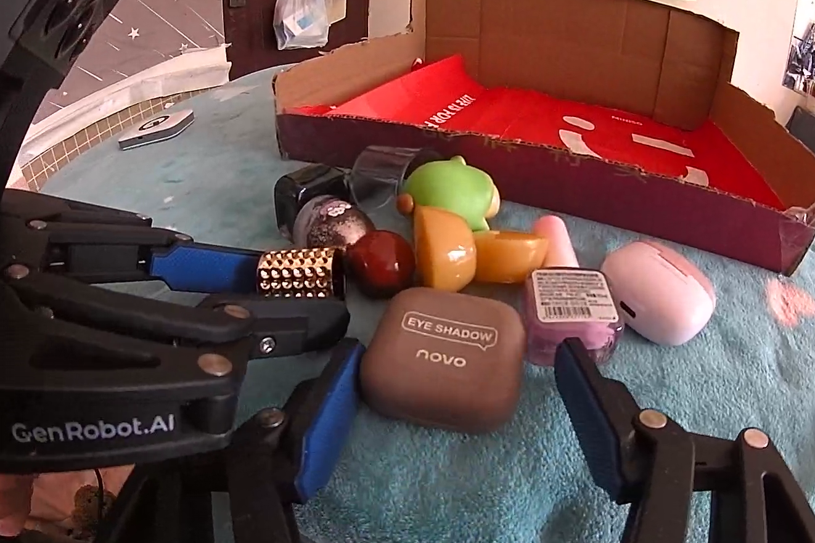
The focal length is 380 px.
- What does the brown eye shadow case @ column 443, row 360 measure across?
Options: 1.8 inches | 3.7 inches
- 1.8 inches
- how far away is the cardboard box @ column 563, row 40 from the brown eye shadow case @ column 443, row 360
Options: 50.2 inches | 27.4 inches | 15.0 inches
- 15.0 inches
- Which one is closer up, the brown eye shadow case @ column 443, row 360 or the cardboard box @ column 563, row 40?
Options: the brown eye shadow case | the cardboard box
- the brown eye shadow case
